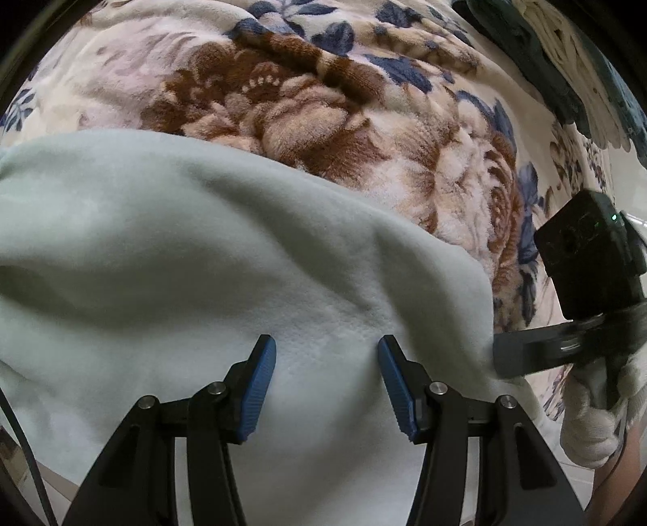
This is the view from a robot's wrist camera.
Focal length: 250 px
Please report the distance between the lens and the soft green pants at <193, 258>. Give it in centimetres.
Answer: 9.3 cm, roughly.
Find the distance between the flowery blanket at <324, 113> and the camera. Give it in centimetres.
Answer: Somewhere near 12.9 cm.
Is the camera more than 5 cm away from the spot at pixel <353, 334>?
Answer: yep
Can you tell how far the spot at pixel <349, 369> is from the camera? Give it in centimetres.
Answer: Roughly 12.1 cm from the viewpoint.
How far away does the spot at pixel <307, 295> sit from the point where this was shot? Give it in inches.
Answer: The depth is 4.6 in.
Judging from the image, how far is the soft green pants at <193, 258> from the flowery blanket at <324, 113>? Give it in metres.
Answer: I'd say 0.114 m.
